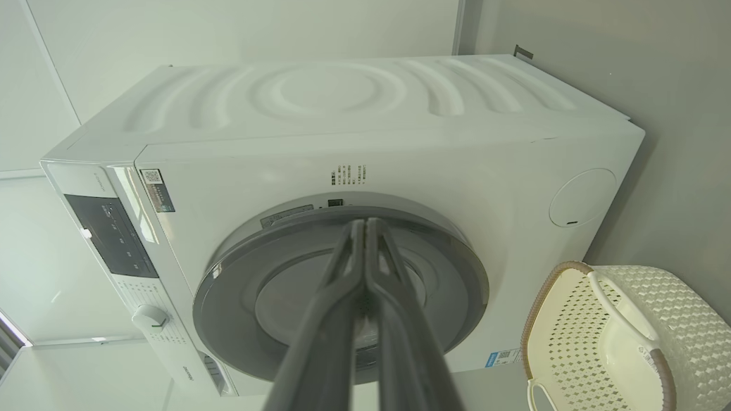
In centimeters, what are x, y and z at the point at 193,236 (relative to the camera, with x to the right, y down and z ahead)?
(-21.0, 3.7, 42.9)

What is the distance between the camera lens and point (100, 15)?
30.54 inches

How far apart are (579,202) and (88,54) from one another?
1090mm

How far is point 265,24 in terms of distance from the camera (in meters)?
0.83

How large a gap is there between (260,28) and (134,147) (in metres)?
0.58

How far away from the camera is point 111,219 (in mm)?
420

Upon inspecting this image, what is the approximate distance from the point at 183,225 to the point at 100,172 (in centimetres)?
10.3

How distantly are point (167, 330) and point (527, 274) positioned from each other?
55.7 centimetres

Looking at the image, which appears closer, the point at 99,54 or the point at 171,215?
the point at 171,215

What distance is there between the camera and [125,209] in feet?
1.34

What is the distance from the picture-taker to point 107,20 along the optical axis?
2.573 ft

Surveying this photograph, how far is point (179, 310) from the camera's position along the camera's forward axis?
1.720 feet

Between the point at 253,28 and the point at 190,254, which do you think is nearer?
the point at 190,254

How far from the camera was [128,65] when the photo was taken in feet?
2.77

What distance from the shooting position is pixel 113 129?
1.365 feet

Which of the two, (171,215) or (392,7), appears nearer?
(171,215)

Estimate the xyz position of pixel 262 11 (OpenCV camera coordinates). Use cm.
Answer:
(-24.8, -46.7, 81.0)

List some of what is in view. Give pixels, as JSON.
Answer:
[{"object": "basket", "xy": [631, 348]}]
